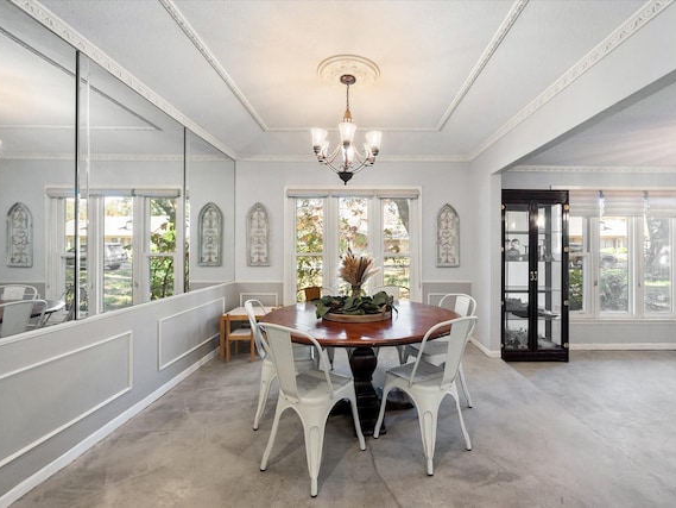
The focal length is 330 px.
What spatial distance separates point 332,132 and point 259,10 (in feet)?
6.33

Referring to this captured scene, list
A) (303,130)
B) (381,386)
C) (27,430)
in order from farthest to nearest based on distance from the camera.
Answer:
(303,130)
(381,386)
(27,430)

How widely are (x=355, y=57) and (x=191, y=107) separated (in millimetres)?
1743

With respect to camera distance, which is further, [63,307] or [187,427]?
[187,427]

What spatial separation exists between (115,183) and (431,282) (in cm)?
382

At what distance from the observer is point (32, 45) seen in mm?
2017

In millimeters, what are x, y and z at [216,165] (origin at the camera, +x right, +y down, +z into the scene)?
(-1528, -1112, 4257)

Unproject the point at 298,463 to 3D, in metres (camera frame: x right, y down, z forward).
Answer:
(-0.24, 1.29, 2.06)

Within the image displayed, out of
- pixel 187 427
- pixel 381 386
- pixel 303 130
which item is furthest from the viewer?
pixel 303 130

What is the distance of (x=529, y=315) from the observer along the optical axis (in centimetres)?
404

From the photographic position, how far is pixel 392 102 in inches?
122

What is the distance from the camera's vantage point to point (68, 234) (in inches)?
85.8

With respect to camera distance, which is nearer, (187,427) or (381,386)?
(187,427)

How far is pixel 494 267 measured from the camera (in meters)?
4.04

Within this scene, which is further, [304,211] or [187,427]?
[304,211]

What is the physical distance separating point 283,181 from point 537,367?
395 centimetres

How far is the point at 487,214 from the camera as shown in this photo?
13.5 ft

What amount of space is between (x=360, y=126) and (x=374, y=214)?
142 cm

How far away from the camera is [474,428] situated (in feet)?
7.96

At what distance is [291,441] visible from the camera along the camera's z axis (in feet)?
7.52

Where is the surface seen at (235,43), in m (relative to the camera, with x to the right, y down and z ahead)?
(-0.68, -1.40, 2.24)

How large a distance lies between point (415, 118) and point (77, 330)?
3367 mm

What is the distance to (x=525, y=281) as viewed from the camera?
407cm
